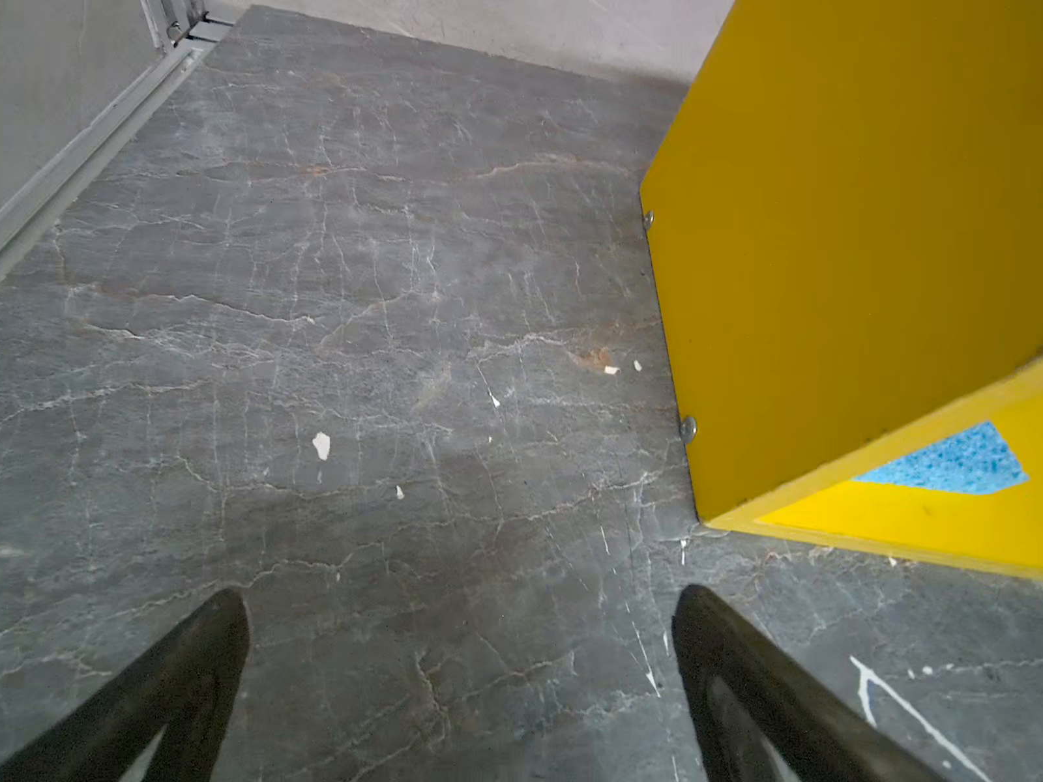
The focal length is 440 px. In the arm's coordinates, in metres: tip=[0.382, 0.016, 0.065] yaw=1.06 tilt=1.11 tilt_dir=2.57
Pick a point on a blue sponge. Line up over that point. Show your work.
Blue sponge: pixel (968, 463)
Where the gripper would land: (441, 652)
Error right in the image ≈ 0.195 m
Error up in the image ≈ 0.057 m
Image right, in the arm's axes = (cos(yaw), sin(yaw)) = (cos(1.06), sin(1.06)) = (0.489, 0.872)
Image up, in the arm's axes = (-sin(yaw), cos(yaw)) = (-0.872, 0.489)
Move = error right × image right + error up × image up = 0.195 × (0.489, 0.872) + 0.057 × (-0.872, 0.489) = (0.046, 0.198) m
New position = tip + move = (0.382, 0.016) + (0.046, 0.198) = (0.428, 0.214) m
Length of the move = √(0.046² + 0.198²) = 0.203 m
Lined up before the move (within 0.02 m)? 0.203 ≥ 0.02, so no
